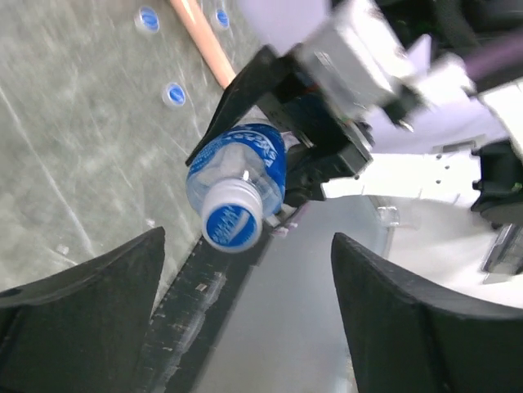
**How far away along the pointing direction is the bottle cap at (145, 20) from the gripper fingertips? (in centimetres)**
38.9

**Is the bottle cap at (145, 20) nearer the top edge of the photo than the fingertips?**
yes

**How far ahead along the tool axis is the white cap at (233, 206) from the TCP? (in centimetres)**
1.2

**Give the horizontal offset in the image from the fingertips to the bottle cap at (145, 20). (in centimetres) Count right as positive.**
-15.9

